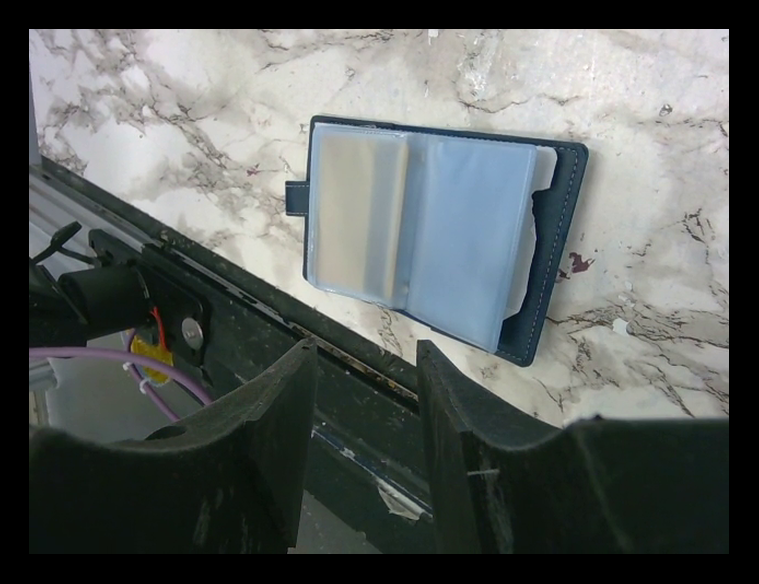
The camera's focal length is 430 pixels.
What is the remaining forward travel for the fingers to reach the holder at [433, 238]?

About 8.0 centimetres

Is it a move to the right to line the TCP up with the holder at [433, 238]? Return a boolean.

True

